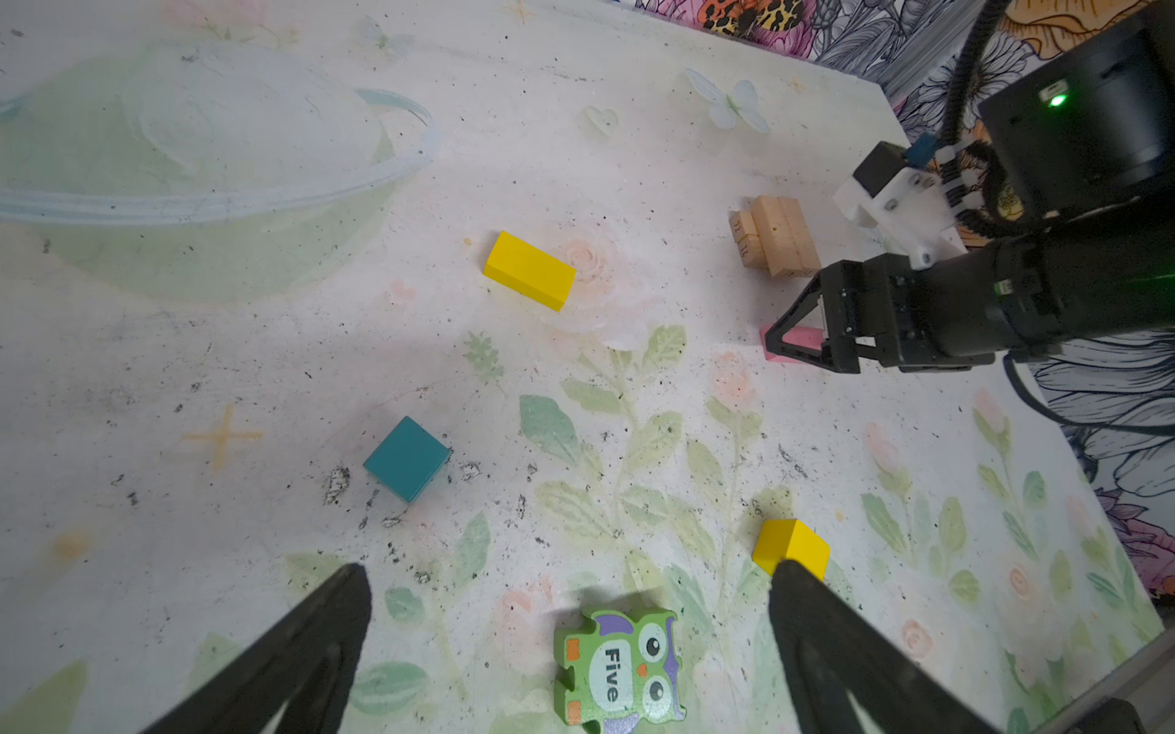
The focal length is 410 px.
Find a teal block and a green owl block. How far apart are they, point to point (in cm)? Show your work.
Teal block: at (410, 457), depth ~ 21.0 cm
Green owl block: at (617, 661), depth ~ 22.0 cm
Gap in the image plane ~ 14.9 cm
Depth gap = 22.0 - 21.0 = 1.0 cm
Straight-line distance = sqrt(gap in the image plane**2 + depth gap**2) = sqrt(14.9**2 + 1.0**2) = 14.9 cm
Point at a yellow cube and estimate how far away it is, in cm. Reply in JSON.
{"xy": [789, 539], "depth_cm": 27.1}
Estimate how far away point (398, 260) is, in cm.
27.8
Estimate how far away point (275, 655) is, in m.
0.067
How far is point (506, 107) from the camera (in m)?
0.360
